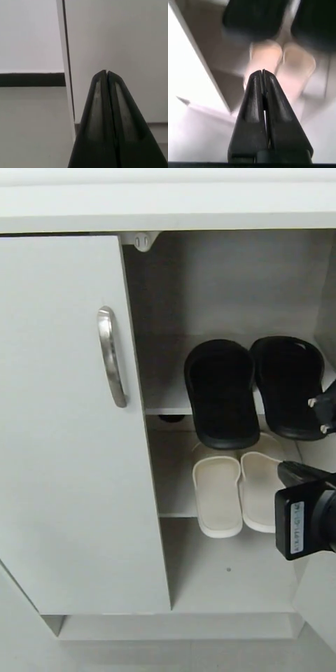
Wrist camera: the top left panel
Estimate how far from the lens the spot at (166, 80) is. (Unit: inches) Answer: Approximately 17.5 in.
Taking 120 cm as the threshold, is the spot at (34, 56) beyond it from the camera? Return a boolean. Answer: False
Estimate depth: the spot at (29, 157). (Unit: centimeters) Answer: That's 64.9 cm.
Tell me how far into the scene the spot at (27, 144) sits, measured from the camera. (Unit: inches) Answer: Estimated at 26.6 in.
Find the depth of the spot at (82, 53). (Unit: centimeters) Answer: It's about 38.3 cm away.
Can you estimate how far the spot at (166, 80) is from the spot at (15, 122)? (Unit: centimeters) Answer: approx 52.9 cm
